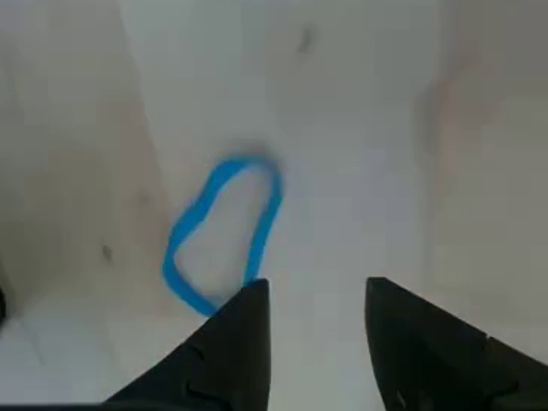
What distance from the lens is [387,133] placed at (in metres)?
0.151

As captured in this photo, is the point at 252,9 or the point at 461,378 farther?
the point at 252,9

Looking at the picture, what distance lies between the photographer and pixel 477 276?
0.564 feet

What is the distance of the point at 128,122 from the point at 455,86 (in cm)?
10.5

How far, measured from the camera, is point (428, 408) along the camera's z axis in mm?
74

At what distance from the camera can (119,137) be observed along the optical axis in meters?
0.169

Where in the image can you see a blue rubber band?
[222, 231]

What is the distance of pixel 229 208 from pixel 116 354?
0.346 ft

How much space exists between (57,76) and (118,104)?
0.072 ft

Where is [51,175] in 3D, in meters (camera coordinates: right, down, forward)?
(-0.084, -0.011, 0.183)

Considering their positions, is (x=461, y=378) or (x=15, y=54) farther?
(x=15, y=54)

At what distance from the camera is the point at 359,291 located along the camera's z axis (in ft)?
0.604

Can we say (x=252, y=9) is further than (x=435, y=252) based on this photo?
No

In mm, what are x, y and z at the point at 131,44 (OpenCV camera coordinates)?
(-44, -50, 151)

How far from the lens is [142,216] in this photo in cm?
18.4

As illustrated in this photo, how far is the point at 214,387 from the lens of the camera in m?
0.060

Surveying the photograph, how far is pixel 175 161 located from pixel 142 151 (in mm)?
12

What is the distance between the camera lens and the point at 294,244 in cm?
17.9
